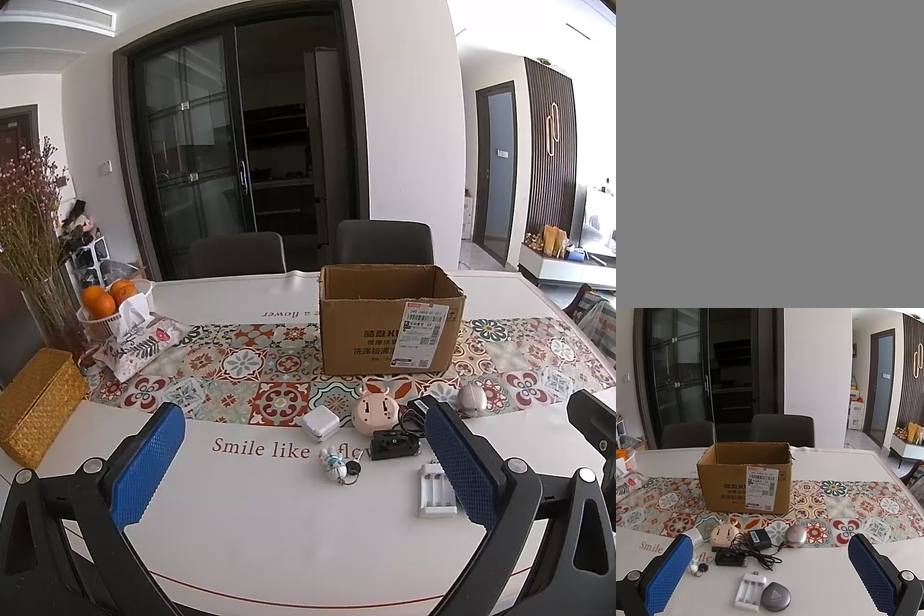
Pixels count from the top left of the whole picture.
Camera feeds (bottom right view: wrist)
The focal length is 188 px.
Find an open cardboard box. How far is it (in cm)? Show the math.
Location: (745, 478)
Endpoints: (698, 476), (791, 479)
Size in the image = √((791 − 698)² + (479 − 476)²) = 93 px
Actual size ≈ 23.3 cm
Distance = focal length × actual size / size in the image = 188 × 23.3 / 93 = 47.1 cm
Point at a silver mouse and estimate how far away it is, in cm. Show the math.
Location: (796, 535)
Endpoints: (785, 535), (806, 537)
Size in the image = √((806 − 785)² + (537 − 535)²) = 21 px
Actual size ≈ 4.8 cm
Distance = focal length × actual size / size in the image = 188 × 4.8 / 21 = 43.0 cm
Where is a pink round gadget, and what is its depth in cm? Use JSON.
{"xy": [723, 534], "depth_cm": 40.9}
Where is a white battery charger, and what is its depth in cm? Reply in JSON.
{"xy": [750, 590], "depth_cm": 32.0}
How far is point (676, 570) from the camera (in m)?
0.083
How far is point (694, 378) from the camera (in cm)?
156.4
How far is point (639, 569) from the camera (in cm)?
33.7
